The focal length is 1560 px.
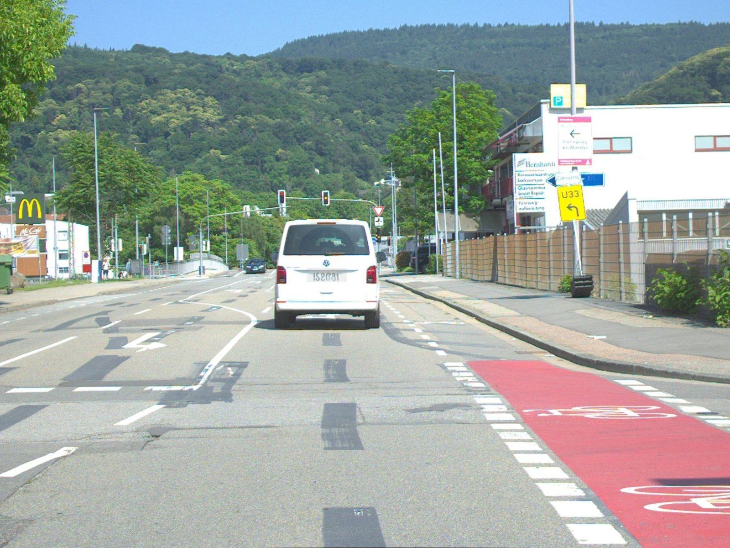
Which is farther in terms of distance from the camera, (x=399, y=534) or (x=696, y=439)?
(x=696, y=439)

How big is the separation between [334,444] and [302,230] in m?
15.6

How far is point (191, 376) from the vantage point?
60.4 feet

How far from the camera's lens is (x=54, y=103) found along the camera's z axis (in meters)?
40.8

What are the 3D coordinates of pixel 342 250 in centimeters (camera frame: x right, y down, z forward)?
(-39, -40, 2709)

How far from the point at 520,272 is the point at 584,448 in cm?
4147

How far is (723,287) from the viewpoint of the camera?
23.3 meters

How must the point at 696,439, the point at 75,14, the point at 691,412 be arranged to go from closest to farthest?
1. the point at 696,439
2. the point at 691,412
3. the point at 75,14

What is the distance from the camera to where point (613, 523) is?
27.3 ft

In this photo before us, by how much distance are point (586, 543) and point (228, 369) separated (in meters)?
11.7

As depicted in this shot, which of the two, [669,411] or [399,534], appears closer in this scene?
[399,534]

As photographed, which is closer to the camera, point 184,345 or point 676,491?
point 676,491

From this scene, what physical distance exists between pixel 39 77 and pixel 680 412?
28545mm

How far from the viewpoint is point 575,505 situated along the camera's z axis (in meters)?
8.87

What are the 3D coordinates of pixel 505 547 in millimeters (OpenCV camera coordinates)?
(693, 1335, 7696)

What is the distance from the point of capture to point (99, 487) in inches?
382

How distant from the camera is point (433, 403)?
14.8 m

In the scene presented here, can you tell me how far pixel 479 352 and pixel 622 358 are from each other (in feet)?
11.1

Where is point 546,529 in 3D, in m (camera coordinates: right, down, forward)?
(0.95, 1.32, 8.13)

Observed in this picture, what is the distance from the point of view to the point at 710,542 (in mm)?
7824

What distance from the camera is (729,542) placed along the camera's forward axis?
786 cm

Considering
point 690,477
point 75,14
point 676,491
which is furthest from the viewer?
point 75,14

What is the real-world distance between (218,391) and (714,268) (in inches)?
457
